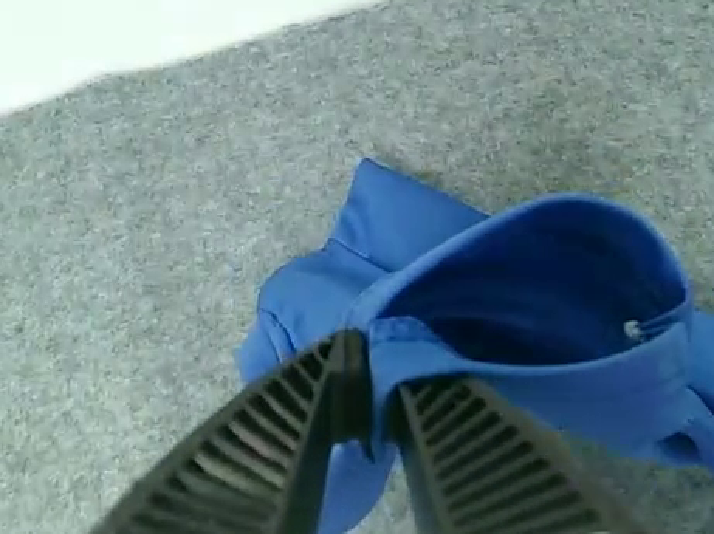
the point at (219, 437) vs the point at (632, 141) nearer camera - the point at (219, 437)
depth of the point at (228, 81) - 39 centimetres
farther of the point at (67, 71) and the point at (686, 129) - the point at (67, 71)
